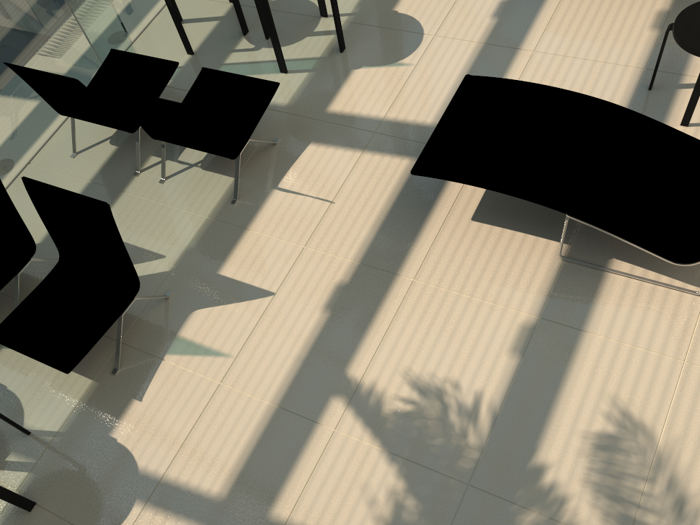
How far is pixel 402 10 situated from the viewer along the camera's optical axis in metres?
5.82

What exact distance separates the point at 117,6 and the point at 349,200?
3014mm

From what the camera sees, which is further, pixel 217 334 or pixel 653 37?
pixel 653 37

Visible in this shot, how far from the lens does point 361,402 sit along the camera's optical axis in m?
3.63

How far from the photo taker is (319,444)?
350cm

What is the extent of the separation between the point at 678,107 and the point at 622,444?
257 centimetres

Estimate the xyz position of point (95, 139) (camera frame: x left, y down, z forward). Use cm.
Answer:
(212, -100, 549)

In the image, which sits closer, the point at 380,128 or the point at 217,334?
the point at 217,334

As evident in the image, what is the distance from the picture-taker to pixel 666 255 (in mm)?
3604

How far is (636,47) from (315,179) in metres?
2.58

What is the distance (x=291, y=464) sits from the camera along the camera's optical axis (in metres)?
3.46

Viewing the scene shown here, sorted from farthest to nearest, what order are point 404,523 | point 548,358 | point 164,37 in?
point 164,37 > point 548,358 > point 404,523

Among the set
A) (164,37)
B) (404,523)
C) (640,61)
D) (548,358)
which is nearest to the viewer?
(404,523)

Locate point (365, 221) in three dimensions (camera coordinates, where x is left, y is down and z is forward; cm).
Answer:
(-11, -28, 447)

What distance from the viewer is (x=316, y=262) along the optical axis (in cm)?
432

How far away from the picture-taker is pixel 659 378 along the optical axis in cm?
343

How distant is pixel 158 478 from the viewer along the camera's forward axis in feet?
11.6

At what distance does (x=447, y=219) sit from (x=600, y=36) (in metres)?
2.06

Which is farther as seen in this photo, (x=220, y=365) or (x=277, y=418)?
(x=220, y=365)

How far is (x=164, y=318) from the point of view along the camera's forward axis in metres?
4.24

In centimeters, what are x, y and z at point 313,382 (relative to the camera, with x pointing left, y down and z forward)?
(22, 72, 376)

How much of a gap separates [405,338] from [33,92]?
12.3 feet

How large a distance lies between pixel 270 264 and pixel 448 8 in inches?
112
